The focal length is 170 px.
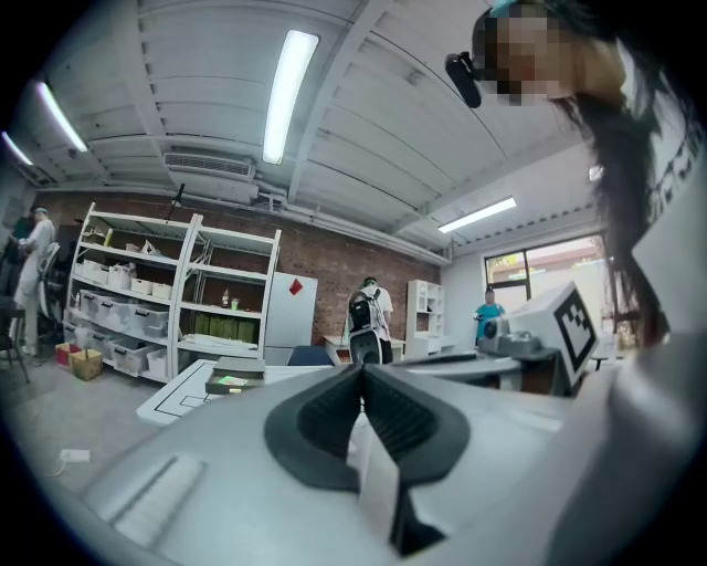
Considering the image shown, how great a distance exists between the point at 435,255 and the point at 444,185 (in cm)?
179.3

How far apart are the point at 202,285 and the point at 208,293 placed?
13.2 centimetres

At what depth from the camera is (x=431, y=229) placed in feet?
10.423

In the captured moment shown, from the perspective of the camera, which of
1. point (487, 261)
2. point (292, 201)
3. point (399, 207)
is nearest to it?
point (292, 201)

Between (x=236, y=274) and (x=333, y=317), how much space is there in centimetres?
161.5

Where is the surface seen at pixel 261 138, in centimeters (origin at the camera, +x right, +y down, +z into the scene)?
(-110.3, -165.7, 139.4)

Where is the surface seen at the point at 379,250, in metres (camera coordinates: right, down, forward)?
(0.449, -0.665, 3.338)

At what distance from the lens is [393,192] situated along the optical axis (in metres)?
2.300

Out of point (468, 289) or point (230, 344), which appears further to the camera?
point (468, 289)

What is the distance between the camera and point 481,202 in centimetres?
216.4

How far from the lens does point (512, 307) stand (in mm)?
2872

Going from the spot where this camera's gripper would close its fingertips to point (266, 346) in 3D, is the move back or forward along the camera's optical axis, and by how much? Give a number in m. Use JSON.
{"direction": "forward", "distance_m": 1.546}

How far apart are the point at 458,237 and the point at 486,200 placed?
4.388 feet

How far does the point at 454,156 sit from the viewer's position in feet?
4.892

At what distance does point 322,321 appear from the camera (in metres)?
2.638

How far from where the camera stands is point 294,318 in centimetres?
183.9

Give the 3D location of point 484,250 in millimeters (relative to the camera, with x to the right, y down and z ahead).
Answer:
(3015, -775, 3366)

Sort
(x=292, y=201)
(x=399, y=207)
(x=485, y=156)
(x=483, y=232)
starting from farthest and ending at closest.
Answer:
(x=483, y=232) → (x=399, y=207) → (x=292, y=201) → (x=485, y=156)

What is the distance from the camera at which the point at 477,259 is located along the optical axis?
3.458m

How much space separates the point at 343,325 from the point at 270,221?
210.6cm

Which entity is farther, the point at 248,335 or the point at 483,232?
the point at 483,232

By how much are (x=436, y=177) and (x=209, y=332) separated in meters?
3.445

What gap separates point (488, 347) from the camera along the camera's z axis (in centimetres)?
13.7

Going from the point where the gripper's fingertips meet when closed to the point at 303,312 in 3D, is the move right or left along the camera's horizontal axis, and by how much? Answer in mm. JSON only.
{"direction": "left", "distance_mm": 647}

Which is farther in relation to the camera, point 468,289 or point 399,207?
point 468,289

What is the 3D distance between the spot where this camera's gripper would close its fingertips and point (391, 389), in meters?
0.032

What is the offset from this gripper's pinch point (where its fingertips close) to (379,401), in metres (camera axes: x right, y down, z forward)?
(0.005, 0.016, -0.026)
